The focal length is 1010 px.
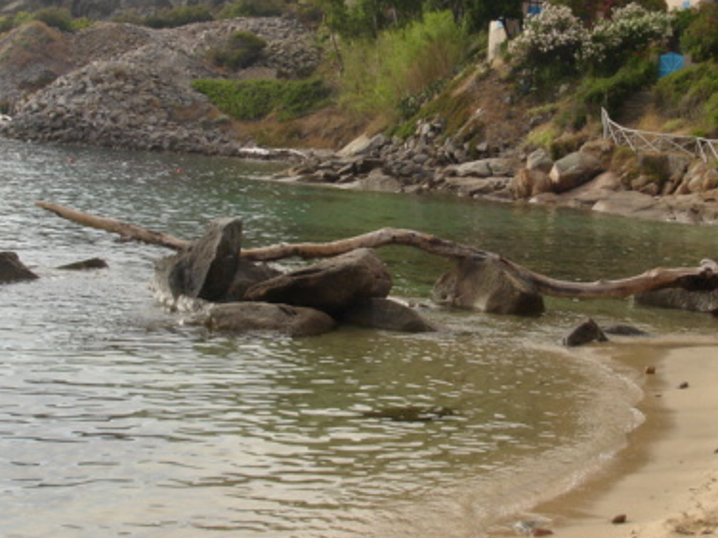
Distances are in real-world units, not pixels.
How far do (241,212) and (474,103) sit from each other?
2576 centimetres

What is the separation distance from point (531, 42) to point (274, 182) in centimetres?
1636

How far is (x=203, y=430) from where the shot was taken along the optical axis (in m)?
10.6

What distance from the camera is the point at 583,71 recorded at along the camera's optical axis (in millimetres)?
52150

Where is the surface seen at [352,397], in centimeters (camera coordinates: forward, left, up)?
(1210, 8, -155)

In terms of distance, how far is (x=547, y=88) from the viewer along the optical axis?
53972 mm

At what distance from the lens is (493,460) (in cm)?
967

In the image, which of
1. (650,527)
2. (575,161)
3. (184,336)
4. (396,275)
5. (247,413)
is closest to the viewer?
(650,527)

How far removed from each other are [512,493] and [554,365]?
213 inches

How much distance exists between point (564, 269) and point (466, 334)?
747 centimetres

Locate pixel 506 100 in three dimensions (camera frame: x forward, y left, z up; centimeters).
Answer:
(5509, -816, 931)

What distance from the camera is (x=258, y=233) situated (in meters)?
28.2

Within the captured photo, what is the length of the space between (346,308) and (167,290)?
11.9 feet

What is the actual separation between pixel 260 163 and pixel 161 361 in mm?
49815

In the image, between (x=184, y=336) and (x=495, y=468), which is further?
(x=184, y=336)

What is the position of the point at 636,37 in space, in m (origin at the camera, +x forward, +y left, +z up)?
(50.02, -13.98, 11.67)

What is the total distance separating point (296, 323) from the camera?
52.6 ft

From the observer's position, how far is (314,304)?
17.2 m

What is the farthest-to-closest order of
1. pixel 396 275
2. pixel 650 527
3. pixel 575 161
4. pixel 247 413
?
pixel 575 161 > pixel 396 275 > pixel 247 413 > pixel 650 527

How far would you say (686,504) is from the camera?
8.04m

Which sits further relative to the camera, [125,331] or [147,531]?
[125,331]

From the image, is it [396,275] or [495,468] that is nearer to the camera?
[495,468]

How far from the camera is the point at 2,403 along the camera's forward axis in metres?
11.5
